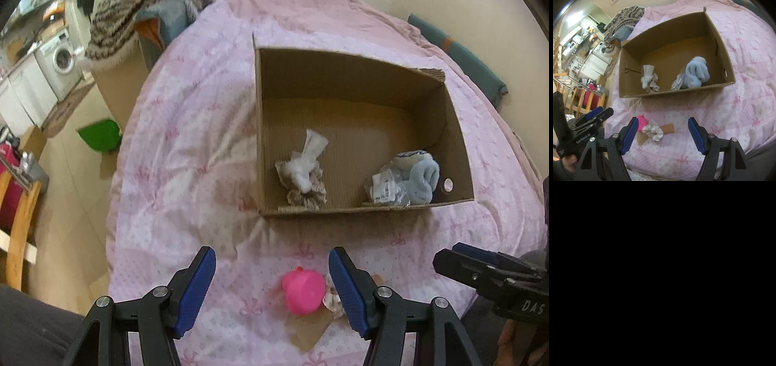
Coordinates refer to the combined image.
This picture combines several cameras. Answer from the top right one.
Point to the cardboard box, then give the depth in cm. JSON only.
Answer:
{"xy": [725, 55], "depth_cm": 11.3}

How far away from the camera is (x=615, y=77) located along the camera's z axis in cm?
42.1

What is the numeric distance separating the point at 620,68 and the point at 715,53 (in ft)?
0.933

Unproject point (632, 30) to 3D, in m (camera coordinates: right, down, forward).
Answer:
(-0.279, -0.578, 0.547)

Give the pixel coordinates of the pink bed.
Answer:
(748, 97)

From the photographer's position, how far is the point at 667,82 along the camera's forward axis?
261 millimetres

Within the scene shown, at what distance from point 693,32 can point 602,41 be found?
3334mm

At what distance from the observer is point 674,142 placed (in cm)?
18.5

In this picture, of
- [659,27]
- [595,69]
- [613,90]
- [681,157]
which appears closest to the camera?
[681,157]

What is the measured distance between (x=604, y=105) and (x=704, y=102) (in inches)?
67.42

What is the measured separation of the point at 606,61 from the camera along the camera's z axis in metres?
2.192

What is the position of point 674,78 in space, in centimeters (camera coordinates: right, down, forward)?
(3.0, -5.4, 25.1)

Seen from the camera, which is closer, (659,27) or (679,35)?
(659,27)

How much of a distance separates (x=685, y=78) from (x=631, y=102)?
0.216 meters

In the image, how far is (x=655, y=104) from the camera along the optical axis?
259 millimetres

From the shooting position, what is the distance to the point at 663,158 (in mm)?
165

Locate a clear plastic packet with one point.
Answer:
(677, 82)

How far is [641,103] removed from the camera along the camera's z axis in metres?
0.288

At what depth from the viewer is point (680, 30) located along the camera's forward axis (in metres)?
0.187

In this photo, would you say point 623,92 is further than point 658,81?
No
